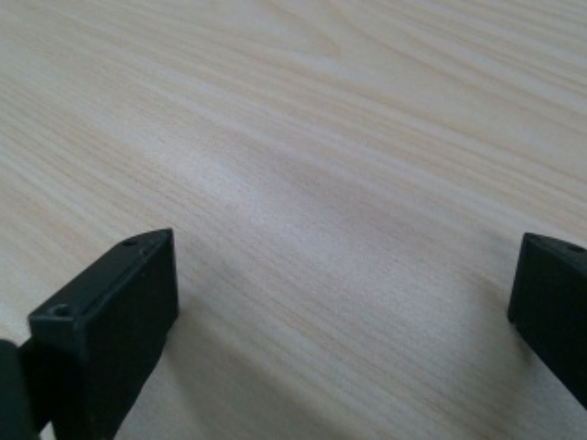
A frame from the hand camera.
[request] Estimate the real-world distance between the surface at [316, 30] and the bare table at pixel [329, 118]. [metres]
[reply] about 0.045 metres
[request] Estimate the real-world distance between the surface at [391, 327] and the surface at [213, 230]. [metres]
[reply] about 0.056 metres
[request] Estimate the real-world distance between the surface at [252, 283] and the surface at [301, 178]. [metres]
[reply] about 0.036 metres
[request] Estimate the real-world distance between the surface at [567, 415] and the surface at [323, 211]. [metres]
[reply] about 0.077 metres
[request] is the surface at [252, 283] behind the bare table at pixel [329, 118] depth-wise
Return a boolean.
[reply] false
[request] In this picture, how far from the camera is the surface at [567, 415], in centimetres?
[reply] about 9.0 centimetres
